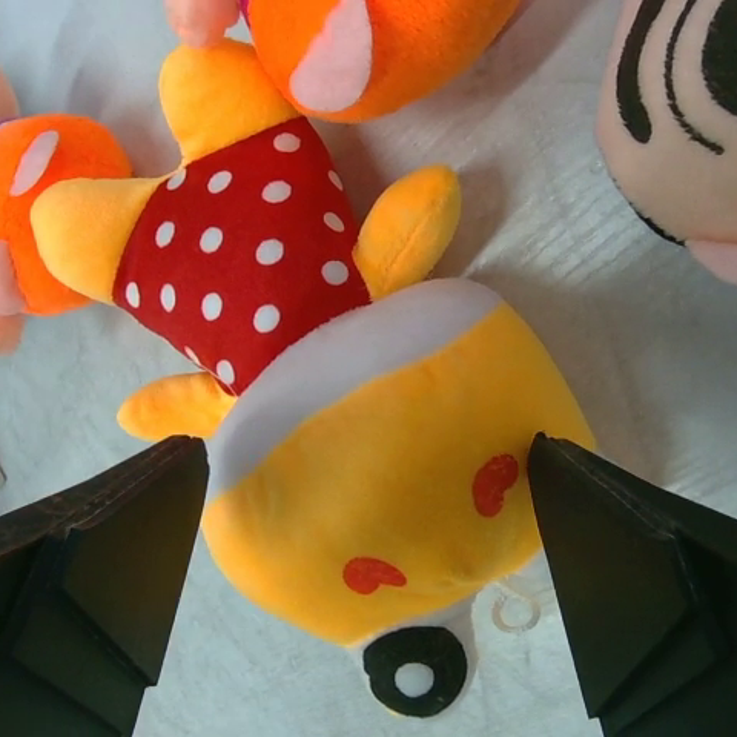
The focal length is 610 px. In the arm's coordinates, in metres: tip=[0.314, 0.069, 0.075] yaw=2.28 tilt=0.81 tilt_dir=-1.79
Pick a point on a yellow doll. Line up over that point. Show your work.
Yellow doll: at (341, 384)
Going straight down, the gripper lands at: (356, 442)
Gap right in the image ≈ -0.002 m
Gap up in the image ≈ 0.016 m
Image right, in the arm's axes = (cos(yaw), sin(yaw)) = (cos(2.28), sin(2.28)) = (-0.651, 0.759)
Image up, in the arm's axes = (-sin(yaw), cos(yaw)) = (-0.759, -0.651)
Move = gap right × image right + gap up × image up = -0.002 × (-0.651, 0.759) + 0.016 × (-0.759, -0.651) = (-0.011, -0.012) m
New position = tip + move = (0.314, 0.069) + (-0.011, -0.012) = (0.303, 0.057) m
Length of the move = √((-0.011)² + (-0.012)²) = 0.016 m
Lined up before moving (within 0.02 m)? 0.016 < 0.02, so yes
